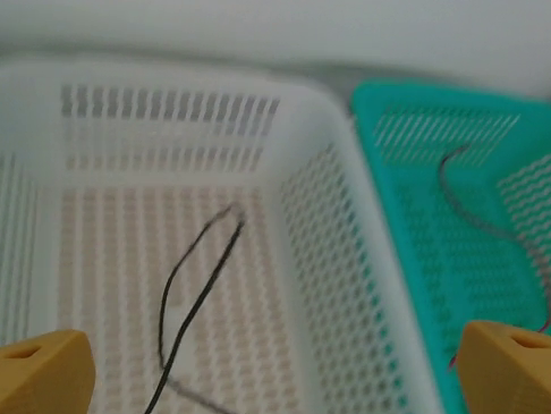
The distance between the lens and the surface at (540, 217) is 47 centimetres.
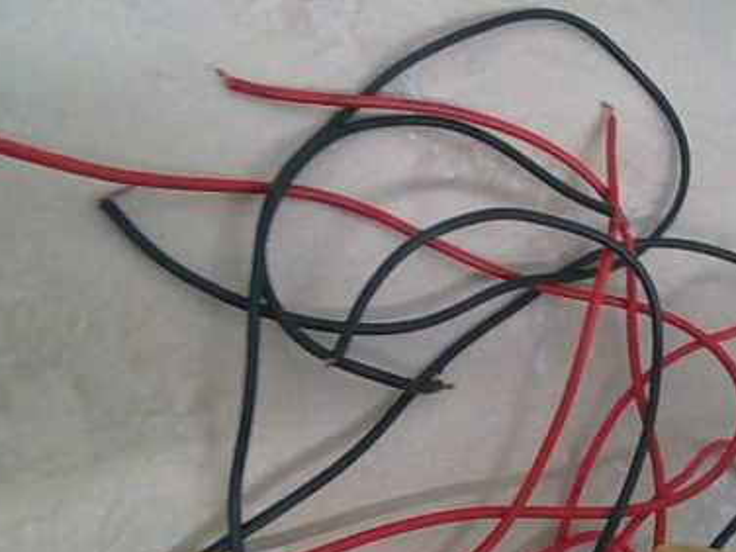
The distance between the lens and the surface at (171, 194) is 19 centimetres.
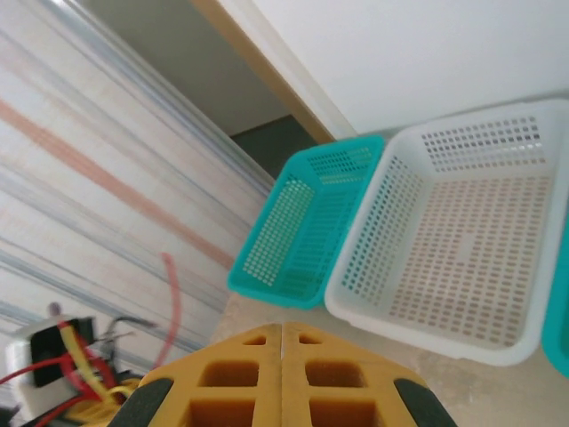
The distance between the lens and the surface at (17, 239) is 64 centimetres.
